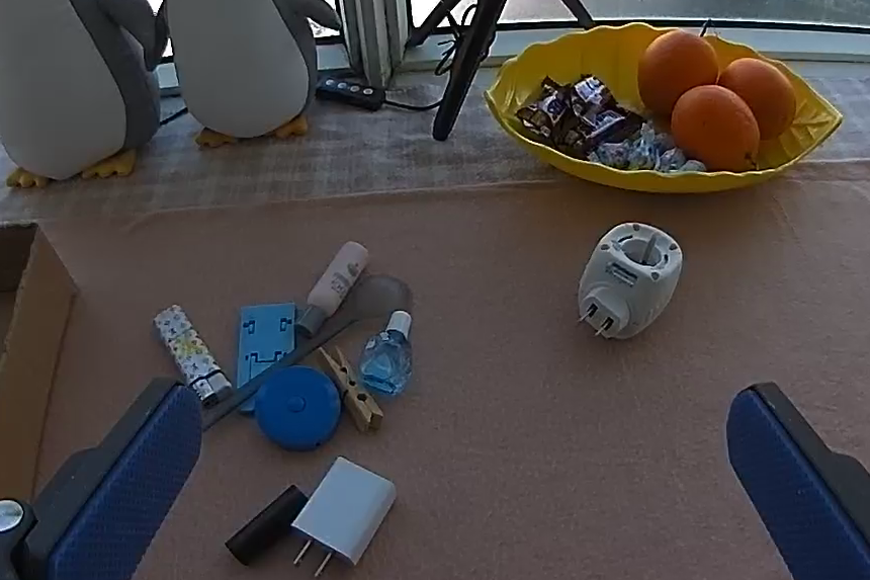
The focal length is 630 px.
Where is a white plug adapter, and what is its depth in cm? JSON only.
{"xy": [629, 279], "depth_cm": 35.7}
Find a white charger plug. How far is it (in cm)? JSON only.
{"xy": [343, 512], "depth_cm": 28.1}
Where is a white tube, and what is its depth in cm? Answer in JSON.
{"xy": [335, 274], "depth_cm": 40.1}
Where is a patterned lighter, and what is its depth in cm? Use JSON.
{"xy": [190, 351], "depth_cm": 36.6}
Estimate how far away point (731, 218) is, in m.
0.46
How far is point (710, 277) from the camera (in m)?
0.41
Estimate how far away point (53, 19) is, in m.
0.43
